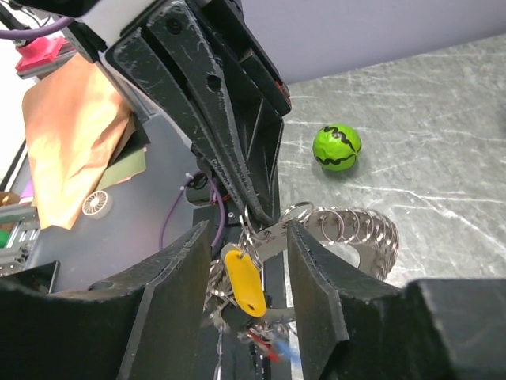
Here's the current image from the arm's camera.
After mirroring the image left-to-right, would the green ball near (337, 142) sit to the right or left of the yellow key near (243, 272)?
left

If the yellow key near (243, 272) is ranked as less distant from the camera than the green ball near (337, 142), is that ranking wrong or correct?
correct

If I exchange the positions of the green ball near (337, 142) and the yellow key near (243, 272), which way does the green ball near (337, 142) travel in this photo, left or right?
left

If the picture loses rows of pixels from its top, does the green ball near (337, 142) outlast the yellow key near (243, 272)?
no

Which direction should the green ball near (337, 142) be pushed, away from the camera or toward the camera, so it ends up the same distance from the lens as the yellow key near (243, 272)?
toward the camera

